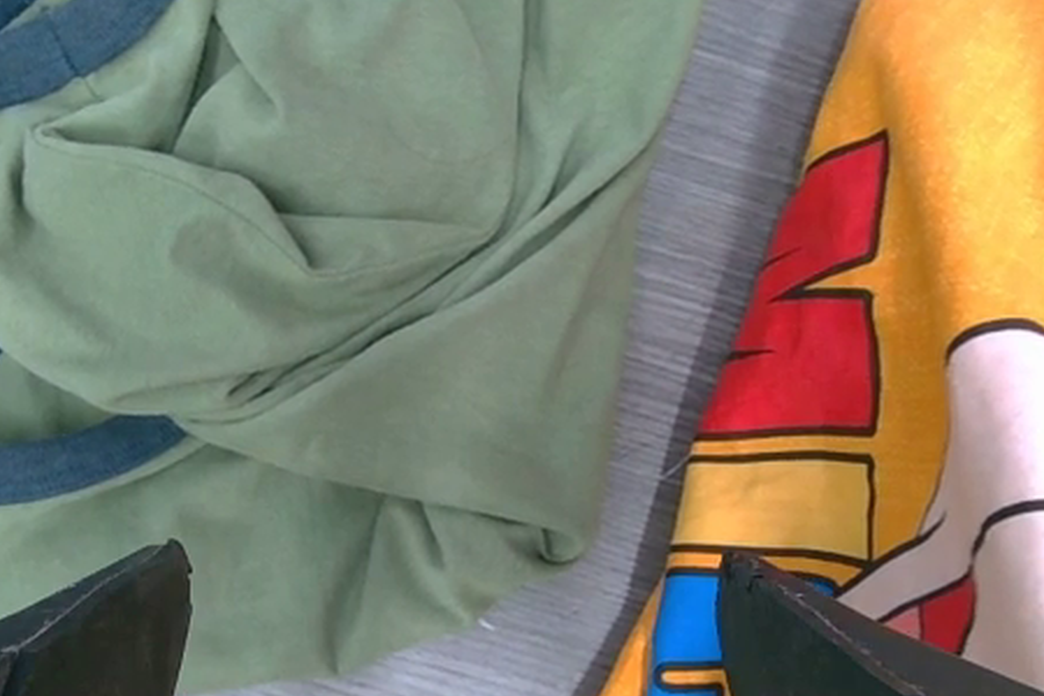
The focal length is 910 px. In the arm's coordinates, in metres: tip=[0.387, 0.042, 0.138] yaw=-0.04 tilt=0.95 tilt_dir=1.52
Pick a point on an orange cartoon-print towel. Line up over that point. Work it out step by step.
Orange cartoon-print towel: pixel (954, 425)
Spot straight below the gripper: (446, 560)
Error right in the image ~ 0.095 m
Error up in the image ~ 0.028 m
Image right, in the arm's axes = (cos(yaw), sin(yaw)) = (cos(-0.04), sin(-0.04)) = (0.999, -0.040)
Image up, in the arm's axes = (-sin(yaw), cos(yaw)) = (0.040, 0.999)
Move = error right * image right + error up * image up = 0.095 * (0.999, -0.040) + 0.028 * (0.040, 0.999) = (0.096, 0.024) m
New position = tip + move = (0.387, 0.042) + (0.096, 0.024) = (0.483, 0.066) m
Distance to move = sqrt(0.096**2 + 0.024**2) = 0.099 m
Already lined up (within 0.02 m)? 0.099 >= 0.02, so no
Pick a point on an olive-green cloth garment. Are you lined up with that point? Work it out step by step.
Olive-green cloth garment: pixel (247, 200)
Spot straight below the gripper: (446, 560)
Error right in the image ~ -0.048 m
Error up in the image ~ 0.086 m
Image right, in the arm's axes = (cos(yaw), sin(yaw)) = (cos(-0.04), sin(-0.04)) = (0.999, -0.040)
Image up, in the arm's axes = (-sin(yaw), cos(yaw)) = (0.040, 0.999)
Move = error right * image right + error up * image up = -0.048 * (0.999, -0.040) + 0.086 * (0.040, 0.999) = (-0.045, 0.088) m
New position = tip + move = (0.387, 0.042) + (-0.045, 0.088) = (0.342, 0.130) m
Distance to move = sqrt((-0.045)**2 + 0.088**2) = 0.099 m
Lined up (within 0.02 m)? 0.099 >= 0.02, so no
